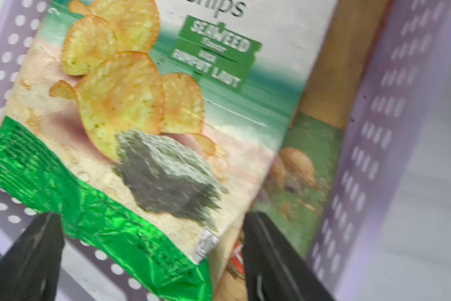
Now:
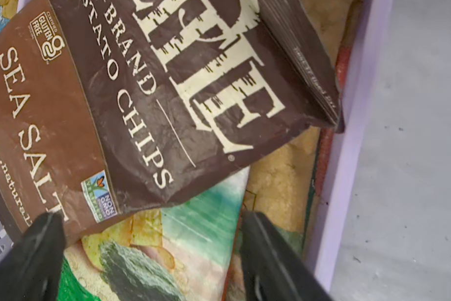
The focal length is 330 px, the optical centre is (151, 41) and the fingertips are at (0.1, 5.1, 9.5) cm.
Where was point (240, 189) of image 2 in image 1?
[303, 79]
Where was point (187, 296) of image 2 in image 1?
[225, 183]
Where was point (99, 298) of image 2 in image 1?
[105, 192]
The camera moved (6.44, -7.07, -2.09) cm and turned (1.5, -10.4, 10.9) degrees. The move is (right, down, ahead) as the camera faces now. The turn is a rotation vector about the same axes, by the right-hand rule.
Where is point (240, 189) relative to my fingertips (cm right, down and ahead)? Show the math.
Same point in image 1: (303, 79)
Lens distortion: small
With the camera's turn undone = (303, 79) rotated by (-1.5, 10.4, -10.9) degrees = (389, 54)
Shift in x = 389 - 240 = 149 px
Pixels from centre = 389 - 151 = 238 px
Depth = (focal length × move right - pixels from centre × move ahead) / shift = (330 × 6.44 - 238 × (-2.09)) / 149 = (2125.2 - (-497.42)) / 149 = 2622.62 / 149 = 17.6 cm
Right of the camera ≈ 4.8 cm
Down from the camera ≈ 7.4 cm
Offset = (right, down, depth) - fingertips = (4.8, 7.4, 17.6) - (0.1, 5.1, 9.5) = (4.7, 2.3, 8.1) cm
Would the fingertips close on that exact spot? no
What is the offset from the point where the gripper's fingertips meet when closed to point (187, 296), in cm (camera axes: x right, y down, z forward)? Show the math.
Same point in image 1: (225, 183)
Lens distortion: small
With the camera's turn undone = (225, 183) rotated by (-1.5, 10.4, -10.9) degrees = (322, 180)
Shift in x = 322 - 187 = 135 px
Pixels from centre = 322 - 151 = 171 px
Depth = (focal length × move right - pixels from centre × move ahead) / shift = (330 × 6.44 - 171 × (-2.09)) / 135 = (2125.2 - (-357.39)) / 135 = 2482.59 / 135 = 18.4 cm
Right of the camera ≈ 2.0 cm
Down from the camera ≈ 13.2 cm
Offset = (right, down, depth) - fingertips = (2.0, 13.2, 18.4) - (0.1, 5.1, 9.5) = (1.9, 8.1, 8.9) cm
Would the fingertips close on that exact spot? no
